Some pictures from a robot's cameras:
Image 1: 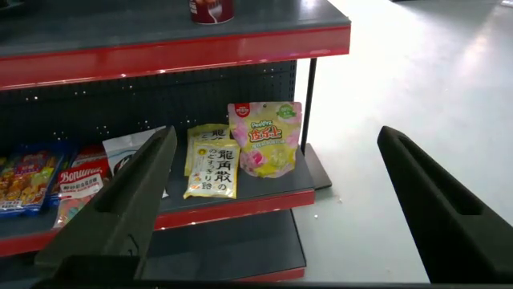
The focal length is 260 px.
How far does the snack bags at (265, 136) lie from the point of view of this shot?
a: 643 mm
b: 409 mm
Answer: a
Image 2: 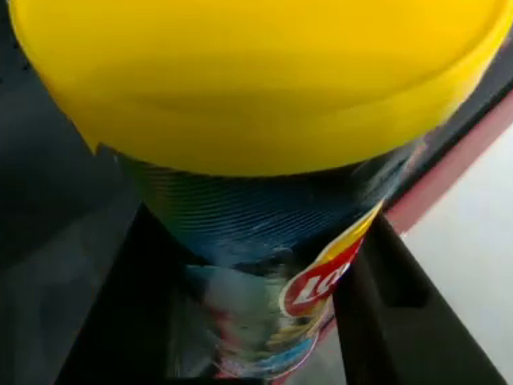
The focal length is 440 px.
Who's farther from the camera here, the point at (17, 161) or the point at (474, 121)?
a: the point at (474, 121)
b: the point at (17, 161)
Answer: a
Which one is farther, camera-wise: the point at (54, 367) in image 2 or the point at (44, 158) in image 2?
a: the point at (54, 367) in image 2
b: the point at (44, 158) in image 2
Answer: b
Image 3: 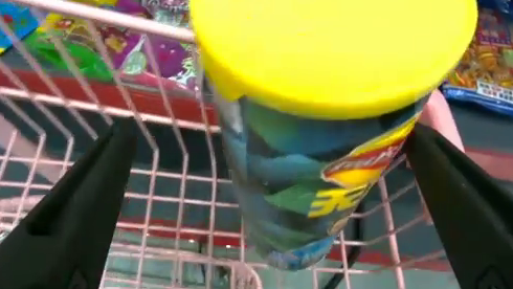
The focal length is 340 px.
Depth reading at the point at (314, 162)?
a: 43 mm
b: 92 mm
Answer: b
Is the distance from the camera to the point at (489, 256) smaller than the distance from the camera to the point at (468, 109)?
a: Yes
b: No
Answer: a
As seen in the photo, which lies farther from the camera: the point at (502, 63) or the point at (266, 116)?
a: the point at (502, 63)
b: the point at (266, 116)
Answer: a
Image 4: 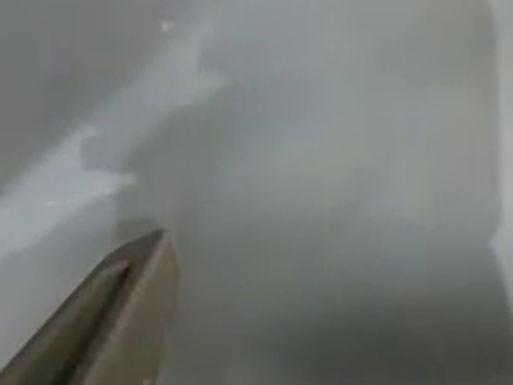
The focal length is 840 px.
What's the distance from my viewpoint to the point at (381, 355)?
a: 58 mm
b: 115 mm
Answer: b
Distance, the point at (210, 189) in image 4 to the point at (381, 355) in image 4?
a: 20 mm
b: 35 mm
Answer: b
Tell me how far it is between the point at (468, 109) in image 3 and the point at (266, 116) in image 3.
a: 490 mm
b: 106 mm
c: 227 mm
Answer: a
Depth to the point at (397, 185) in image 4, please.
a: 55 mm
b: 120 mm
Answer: b
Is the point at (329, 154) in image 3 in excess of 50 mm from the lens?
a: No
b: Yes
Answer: b
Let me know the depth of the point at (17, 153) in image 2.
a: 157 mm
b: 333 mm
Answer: b
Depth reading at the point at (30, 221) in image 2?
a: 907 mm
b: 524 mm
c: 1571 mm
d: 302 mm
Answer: d
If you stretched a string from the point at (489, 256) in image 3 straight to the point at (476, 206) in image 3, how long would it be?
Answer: 12 mm
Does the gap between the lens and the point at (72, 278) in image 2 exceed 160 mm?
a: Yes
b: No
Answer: a
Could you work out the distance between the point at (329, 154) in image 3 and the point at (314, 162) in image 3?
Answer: 5 mm
